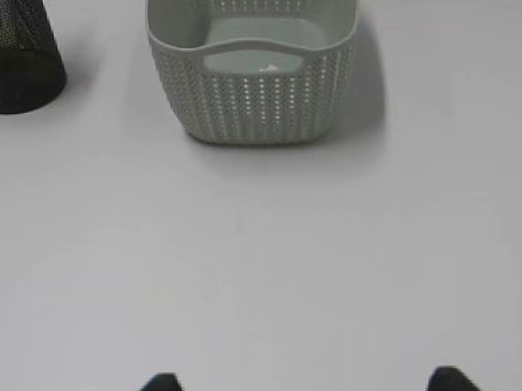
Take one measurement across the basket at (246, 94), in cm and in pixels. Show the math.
True size: about 13.1 cm
Opposite edges: (156, 65), (352, 65)
Size in pixels = 352 - 156 = 196 px
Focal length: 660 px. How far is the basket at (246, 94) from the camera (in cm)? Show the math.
Distance from the camera = focal length * true size / size in pixels = 660 * 13.1 / 196 = 44.1 cm
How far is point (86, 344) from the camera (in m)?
0.383
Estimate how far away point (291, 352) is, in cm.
38.0
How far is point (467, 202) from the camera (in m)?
0.456
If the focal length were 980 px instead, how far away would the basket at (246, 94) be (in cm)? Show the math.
Distance from the camera = focal length * true size / size in pixels = 980 * 13.1 / 196 = 65.5 cm
